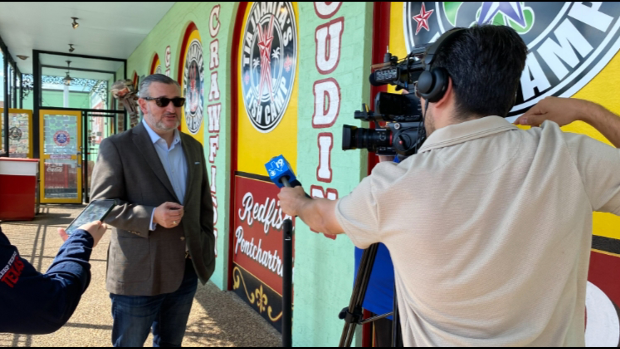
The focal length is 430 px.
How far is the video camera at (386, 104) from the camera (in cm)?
126.6
